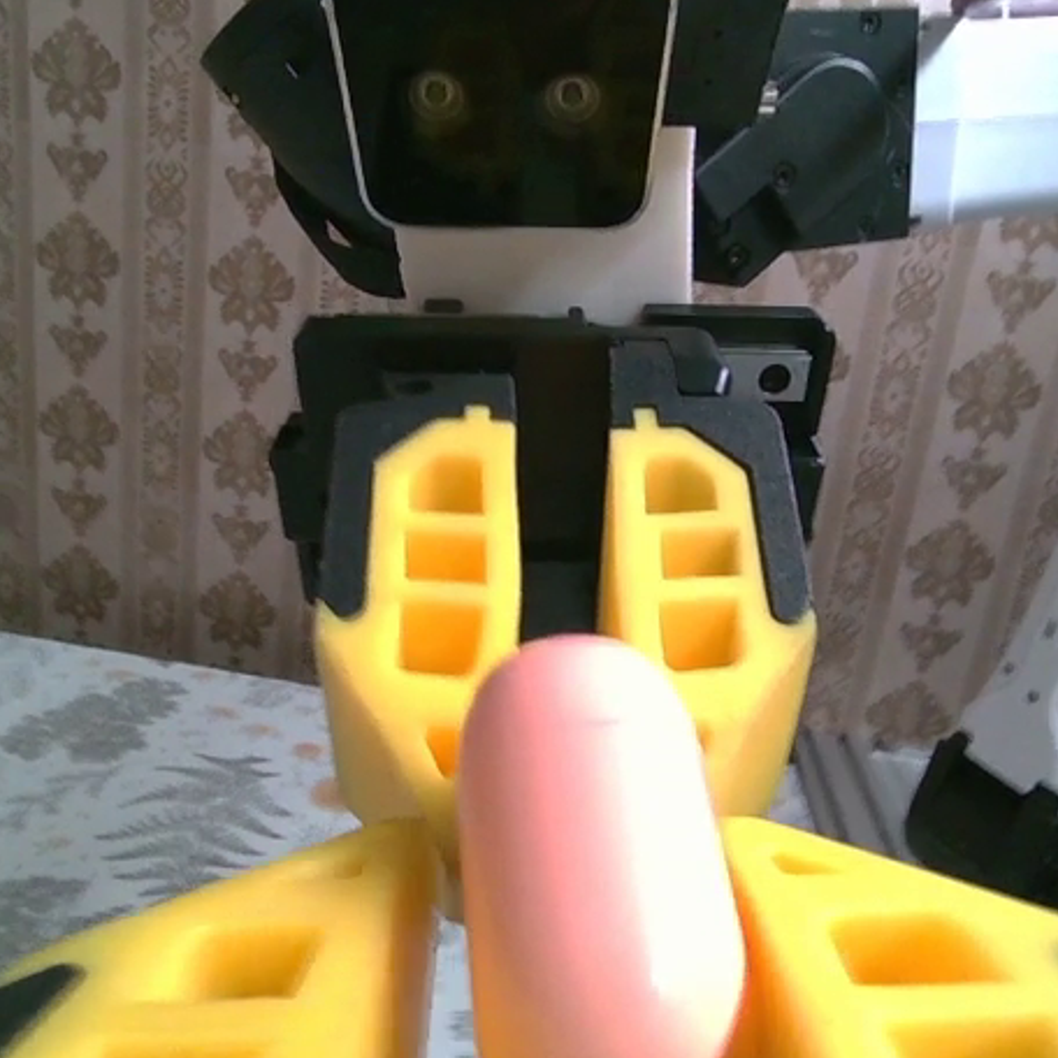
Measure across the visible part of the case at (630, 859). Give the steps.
Actual span ≈ 2.0 cm
Endpoints: (463, 872), (722, 852)
Span in the image = √((722 − 463)² + (872 − 852)²) = 260 px
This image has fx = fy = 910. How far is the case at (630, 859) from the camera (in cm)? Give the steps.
Distance from the camera = focal length × actual span / span in the image = 910 × 2.0 / 260 = 7.0 cm
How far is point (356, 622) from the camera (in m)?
0.113
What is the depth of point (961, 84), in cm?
24.5
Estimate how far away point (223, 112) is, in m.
0.660
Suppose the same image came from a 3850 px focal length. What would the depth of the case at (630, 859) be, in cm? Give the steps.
Distance from the camera = focal length × actual span / span in the image = 3850 × 2.0 / 260 = 29.6 cm
